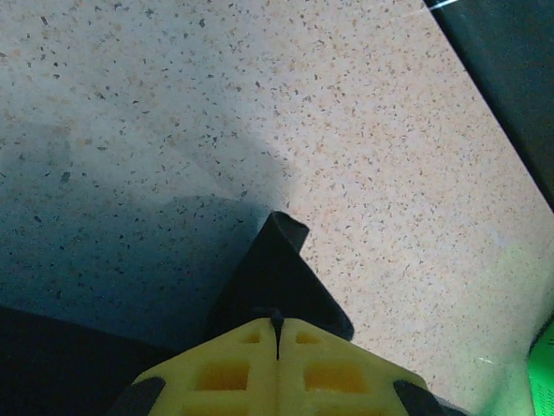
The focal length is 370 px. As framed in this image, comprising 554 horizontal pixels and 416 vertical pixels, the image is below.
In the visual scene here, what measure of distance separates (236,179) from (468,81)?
0.811 feet

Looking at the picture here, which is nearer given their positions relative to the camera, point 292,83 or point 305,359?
point 305,359

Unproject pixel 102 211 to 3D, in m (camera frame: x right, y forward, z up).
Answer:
(-0.087, 0.179, -0.002)

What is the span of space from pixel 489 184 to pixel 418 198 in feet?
0.379

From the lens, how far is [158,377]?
0.063 metres

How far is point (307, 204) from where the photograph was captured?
24.8cm

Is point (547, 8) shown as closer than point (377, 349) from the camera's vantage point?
Yes

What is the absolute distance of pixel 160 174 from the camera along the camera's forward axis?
0.192m

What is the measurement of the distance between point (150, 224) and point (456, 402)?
39.9 cm

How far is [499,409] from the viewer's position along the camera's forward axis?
46.9cm

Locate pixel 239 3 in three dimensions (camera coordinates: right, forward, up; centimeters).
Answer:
(-2.1, 20.1, 11.4)

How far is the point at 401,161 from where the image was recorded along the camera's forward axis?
0.295 m

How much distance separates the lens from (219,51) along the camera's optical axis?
0.199m

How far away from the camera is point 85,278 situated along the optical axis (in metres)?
0.179

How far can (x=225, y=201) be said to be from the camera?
0.215 metres

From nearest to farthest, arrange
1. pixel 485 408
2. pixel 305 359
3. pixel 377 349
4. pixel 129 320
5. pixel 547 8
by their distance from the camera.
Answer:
pixel 305 359
pixel 129 320
pixel 547 8
pixel 377 349
pixel 485 408

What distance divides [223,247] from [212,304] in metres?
0.034

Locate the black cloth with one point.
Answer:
(278, 267)
